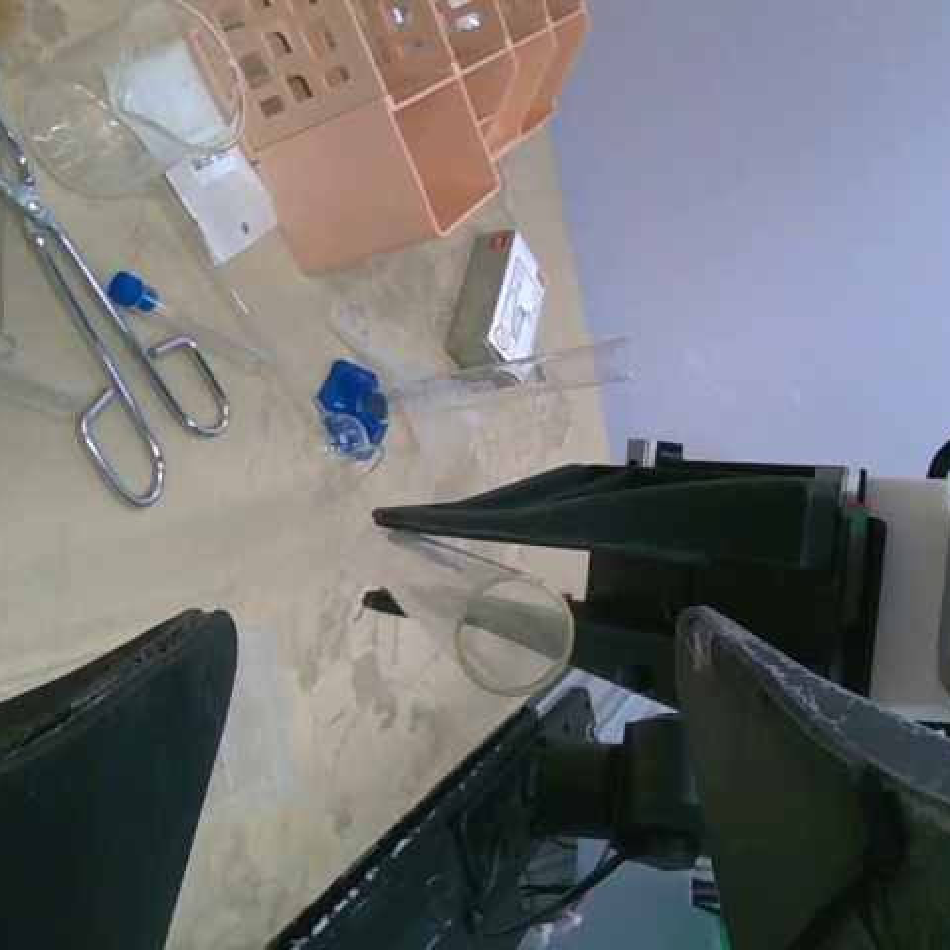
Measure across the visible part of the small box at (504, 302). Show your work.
Physical span ~ 6.2 cm
Endpoints: (461, 292), (542, 312)
Apparent span = sqrt((542 - 461)**2 + (312 - 292)**2) = 83 px
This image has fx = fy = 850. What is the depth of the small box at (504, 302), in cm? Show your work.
Depth = focal length * physical span / apparent span = 850 * 6.2 / 83 = 63.5 cm
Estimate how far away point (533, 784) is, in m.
0.580
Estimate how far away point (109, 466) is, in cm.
34.1
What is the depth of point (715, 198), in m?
0.727
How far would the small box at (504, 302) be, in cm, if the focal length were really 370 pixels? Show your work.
Depth = focal length * physical span / apparent span = 370 * 6.2 / 83 = 27.6 cm
